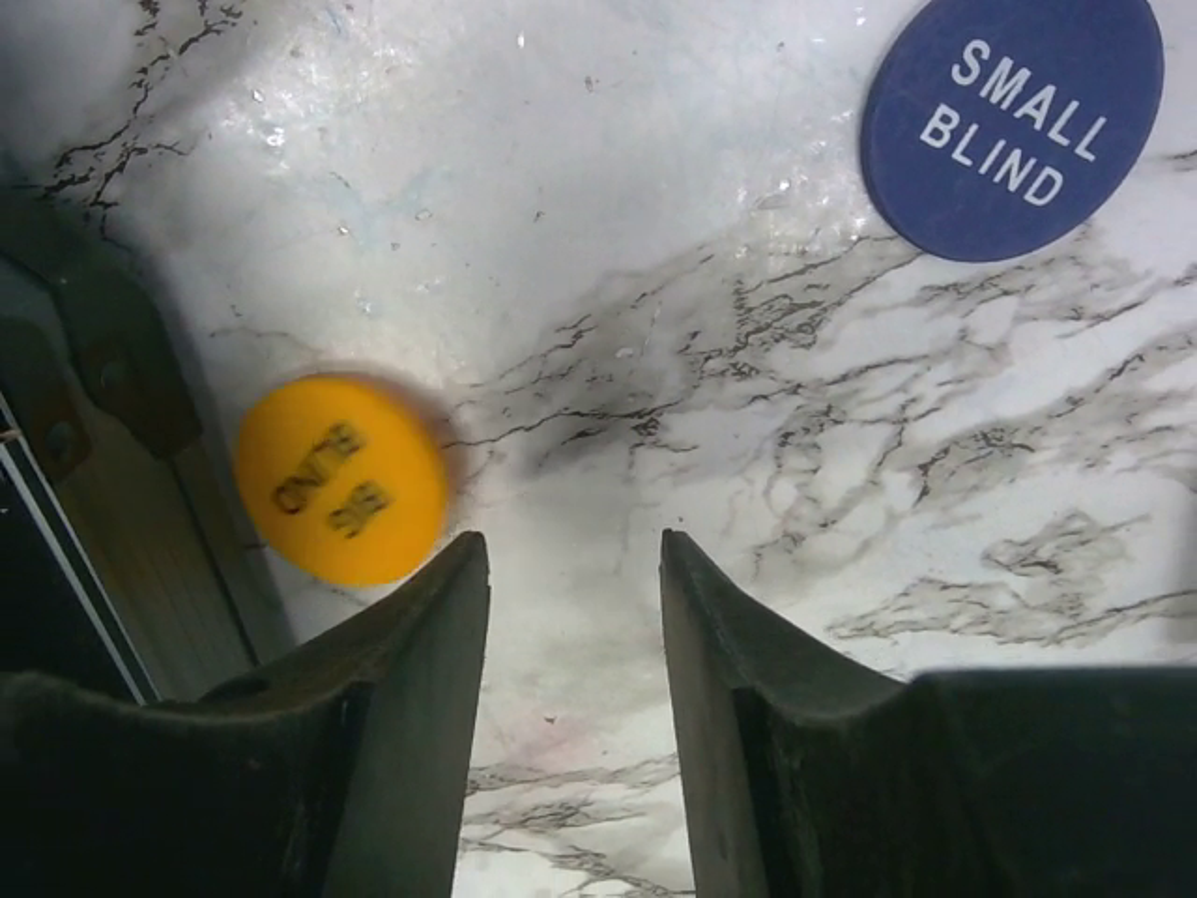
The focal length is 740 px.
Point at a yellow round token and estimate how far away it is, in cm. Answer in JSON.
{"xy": [341, 479], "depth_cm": 15.6}
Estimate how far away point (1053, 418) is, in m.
0.15
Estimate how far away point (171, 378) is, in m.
0.14
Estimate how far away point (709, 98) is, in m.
0.12
